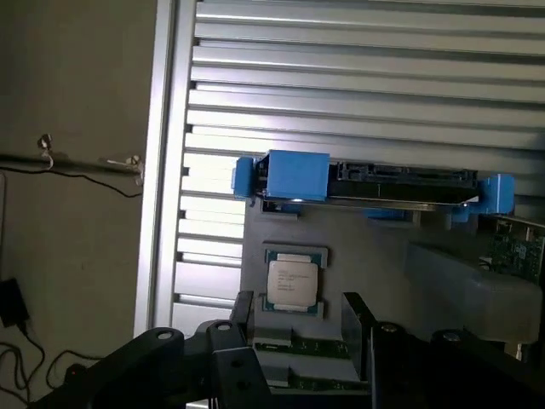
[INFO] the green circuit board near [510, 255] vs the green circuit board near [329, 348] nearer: The green circuit board near [510, 255].
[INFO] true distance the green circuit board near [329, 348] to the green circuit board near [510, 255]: 15.7 centimeters.
